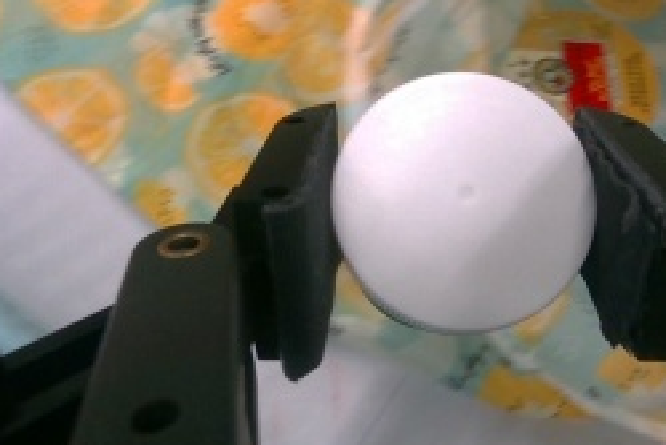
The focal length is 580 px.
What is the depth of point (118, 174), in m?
0.229
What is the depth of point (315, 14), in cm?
26.7
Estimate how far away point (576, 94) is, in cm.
24.1
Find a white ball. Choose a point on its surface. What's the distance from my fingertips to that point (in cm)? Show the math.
Where the fingertips would meet: pixel (441, 182), depth ≈ 10.8 cm
White ball: pixel (464, 195), depth ≈ 7.8 cm
Forward = object depth - fingertip depth = 7.8 - 10.8 = -3.0 cm
Right of the fingertips ≈ 0.2 cm
Down from the fingertips ≈ 0.3 cm
Distance = sqrt(forward^2 + right^2 + down^2) = sqrt((-3.0)^2 + 0.2^2 + 0.3^2) = 3.0 cm
